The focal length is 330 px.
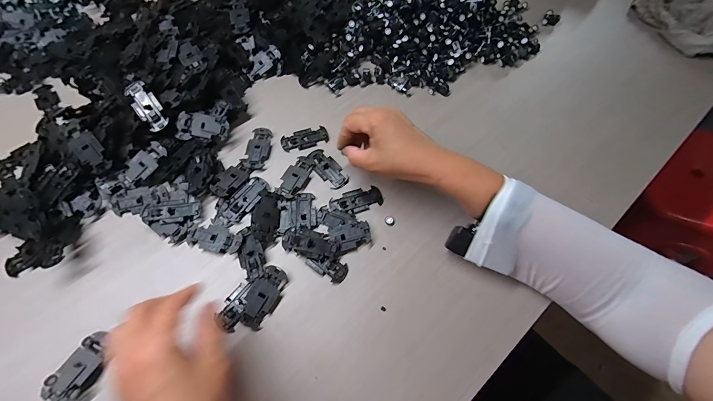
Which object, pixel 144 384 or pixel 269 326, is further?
pixel 269 326

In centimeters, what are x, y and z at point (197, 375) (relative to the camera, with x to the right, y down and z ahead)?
(-11.7, 12.9, 24.0)

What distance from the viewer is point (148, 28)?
44.3 cm

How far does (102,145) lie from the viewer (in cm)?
38.6

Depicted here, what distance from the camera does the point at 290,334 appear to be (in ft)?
1.117

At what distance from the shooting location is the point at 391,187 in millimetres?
419

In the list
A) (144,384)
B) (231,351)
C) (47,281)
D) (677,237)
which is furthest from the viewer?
(677,237)

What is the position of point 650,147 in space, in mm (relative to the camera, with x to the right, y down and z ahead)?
(663, -119, 736)

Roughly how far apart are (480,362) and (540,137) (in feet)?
2.425

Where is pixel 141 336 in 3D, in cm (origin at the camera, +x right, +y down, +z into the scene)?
(-15.7, 10.0, 23.8)

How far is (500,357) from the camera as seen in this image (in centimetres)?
33.4

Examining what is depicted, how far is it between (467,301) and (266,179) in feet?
0.928

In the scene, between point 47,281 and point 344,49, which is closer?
point 47,281

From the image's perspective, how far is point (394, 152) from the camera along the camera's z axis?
0.352 metres

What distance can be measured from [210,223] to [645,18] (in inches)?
30.94

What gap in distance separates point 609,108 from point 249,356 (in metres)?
0.843

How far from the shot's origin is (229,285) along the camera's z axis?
0.362m

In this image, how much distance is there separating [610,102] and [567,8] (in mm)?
229

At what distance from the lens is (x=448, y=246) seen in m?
0.362

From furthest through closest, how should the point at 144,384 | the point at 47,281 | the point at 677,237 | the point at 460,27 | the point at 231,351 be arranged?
the point at 677,237
the point at 460,27
the point at 47,281
the point at 231,351
the point at 144,384

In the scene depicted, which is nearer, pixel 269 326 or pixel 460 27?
pixel 269 326

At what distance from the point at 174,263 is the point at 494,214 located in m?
0.355

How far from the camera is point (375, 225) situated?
39.9 cm
